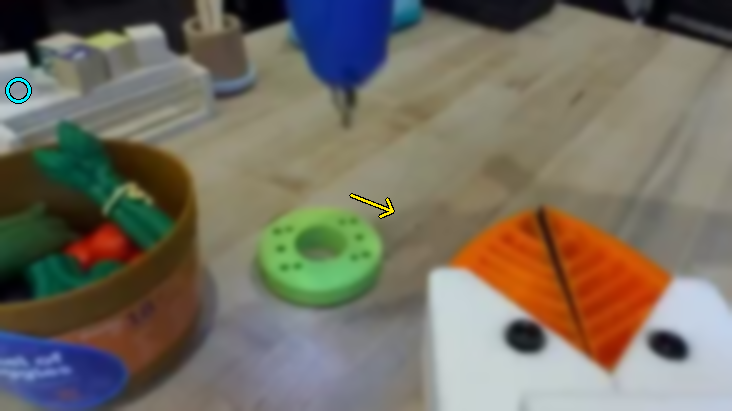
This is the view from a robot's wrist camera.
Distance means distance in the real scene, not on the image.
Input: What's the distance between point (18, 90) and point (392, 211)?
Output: 32.5 cm.
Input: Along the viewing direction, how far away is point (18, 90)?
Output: 47.0 cm.
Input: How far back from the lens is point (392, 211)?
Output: 45.6 cm.
